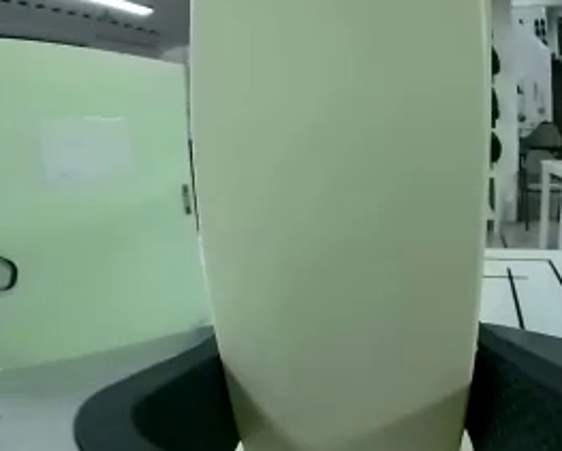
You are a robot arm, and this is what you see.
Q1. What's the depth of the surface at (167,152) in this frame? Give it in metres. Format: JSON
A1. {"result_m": 0.414}

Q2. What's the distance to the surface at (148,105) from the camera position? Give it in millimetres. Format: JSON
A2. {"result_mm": 373}

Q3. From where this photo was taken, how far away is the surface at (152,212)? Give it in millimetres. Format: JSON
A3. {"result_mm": 399}

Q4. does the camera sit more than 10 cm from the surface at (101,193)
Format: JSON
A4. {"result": true}

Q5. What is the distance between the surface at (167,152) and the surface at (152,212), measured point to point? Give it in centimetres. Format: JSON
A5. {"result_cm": 7.8}

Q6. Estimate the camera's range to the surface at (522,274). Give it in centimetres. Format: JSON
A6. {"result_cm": 42.3}

